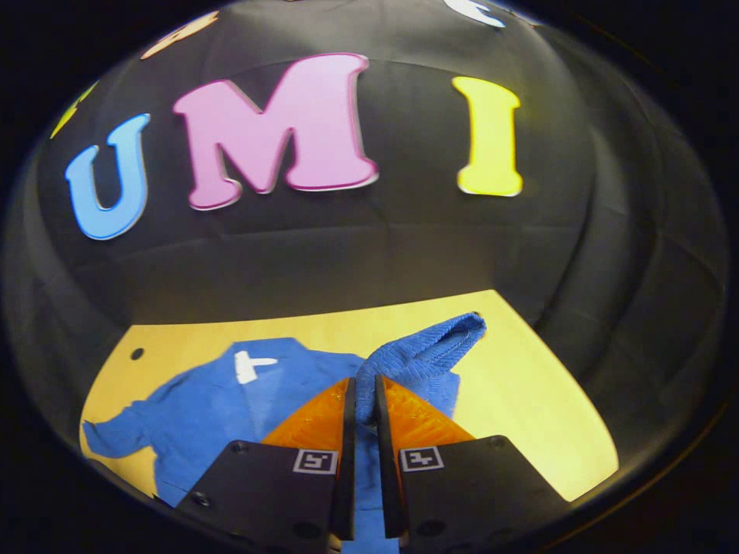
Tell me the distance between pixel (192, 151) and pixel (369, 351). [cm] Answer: 56.6 centimetres
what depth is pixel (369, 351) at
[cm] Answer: 47.2 centimetres
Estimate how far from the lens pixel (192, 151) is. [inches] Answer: 12.1 inches
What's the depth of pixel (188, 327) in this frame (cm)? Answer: 55.1 centimetres
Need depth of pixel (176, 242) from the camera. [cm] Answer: 41.4 centimetres
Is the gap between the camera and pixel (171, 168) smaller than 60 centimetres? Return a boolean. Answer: true
